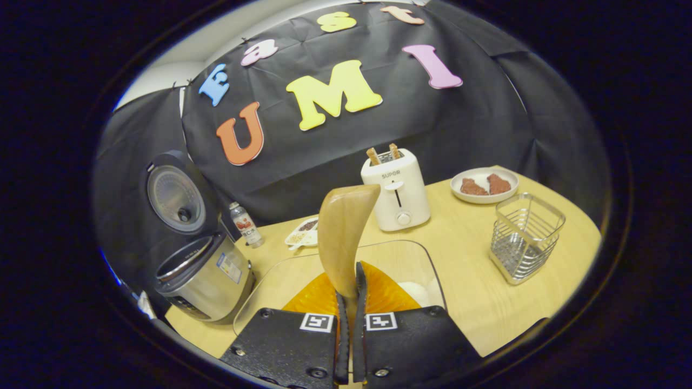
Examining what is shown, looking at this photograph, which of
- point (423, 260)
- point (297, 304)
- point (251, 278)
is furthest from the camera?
point (251, 278)

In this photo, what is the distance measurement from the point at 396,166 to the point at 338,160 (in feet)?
1.29

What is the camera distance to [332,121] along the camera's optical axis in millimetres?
646

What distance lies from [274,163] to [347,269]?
747 millimetres

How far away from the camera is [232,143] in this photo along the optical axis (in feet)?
2.33

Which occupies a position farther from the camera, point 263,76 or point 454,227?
point 263,76

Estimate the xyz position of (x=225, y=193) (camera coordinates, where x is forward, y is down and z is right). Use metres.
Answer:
(0.806, -0.025, -0.680)

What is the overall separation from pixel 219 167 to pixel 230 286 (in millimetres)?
805

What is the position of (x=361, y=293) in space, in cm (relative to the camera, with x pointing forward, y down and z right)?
(9.3, 6.7, 0.9)

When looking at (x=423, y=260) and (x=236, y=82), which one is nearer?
(x=423, y=260)

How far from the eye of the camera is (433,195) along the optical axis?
51.3cm

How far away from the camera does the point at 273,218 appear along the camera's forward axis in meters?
0.83

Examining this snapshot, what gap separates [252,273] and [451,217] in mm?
514

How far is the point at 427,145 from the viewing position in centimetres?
62.6

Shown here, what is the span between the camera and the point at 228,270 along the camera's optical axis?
25.0 cm

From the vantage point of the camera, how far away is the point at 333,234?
0.09m

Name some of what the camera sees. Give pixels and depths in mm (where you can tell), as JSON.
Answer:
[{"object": "small bottle", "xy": [244, 222], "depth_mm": 531}, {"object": "cooker", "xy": [203, 275]}, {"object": "wire chopstick holder", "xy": [524, 235]}, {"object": "divided dish", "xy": [305, 235], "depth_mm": 505}, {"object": "wooden spoon", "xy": [343, 232], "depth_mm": 88}, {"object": "clear glass dish", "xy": [421, 259]}]

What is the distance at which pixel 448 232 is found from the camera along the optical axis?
32.2 cm
